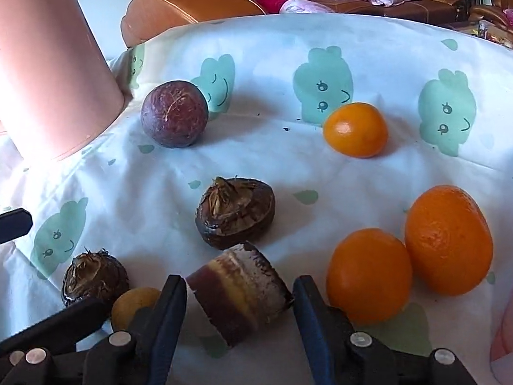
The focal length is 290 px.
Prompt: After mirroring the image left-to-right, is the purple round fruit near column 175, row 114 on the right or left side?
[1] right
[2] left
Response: 1

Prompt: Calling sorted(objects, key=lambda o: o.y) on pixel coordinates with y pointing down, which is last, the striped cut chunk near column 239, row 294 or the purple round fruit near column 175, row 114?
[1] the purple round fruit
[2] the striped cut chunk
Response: 2

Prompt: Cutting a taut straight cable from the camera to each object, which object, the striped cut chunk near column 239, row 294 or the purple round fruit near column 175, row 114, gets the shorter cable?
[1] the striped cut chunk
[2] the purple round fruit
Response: 1

